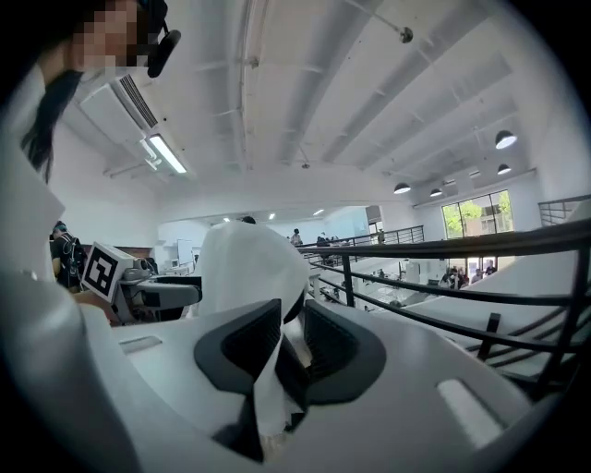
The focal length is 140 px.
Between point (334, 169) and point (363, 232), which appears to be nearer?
point (334, 169)

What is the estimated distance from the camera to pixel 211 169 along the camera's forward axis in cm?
332.3

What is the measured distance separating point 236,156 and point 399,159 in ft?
17.052

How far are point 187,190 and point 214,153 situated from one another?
1417 mm

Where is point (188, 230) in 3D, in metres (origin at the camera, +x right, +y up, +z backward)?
(-4.095, 0.108, -4.752)

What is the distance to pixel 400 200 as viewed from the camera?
5337 millimetres

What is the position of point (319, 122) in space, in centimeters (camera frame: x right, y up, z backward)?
(57.9, 247.8, -261.6)

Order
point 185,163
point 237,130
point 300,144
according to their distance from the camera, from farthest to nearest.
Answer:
point 300,144
point 185,163
point 237,130

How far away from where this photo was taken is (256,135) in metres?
2.666

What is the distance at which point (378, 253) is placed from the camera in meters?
0.802

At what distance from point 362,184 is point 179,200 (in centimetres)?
611.2

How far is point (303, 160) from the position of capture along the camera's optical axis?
4.051 meters

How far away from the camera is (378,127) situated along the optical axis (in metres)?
2.700

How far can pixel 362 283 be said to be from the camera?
180.63 inches

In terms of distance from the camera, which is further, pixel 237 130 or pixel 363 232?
pixel 363 232

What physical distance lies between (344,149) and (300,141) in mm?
1317

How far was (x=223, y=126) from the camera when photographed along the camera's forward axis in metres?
2.136

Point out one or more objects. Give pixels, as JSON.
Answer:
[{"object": "white cloth", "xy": [249, 268]}]
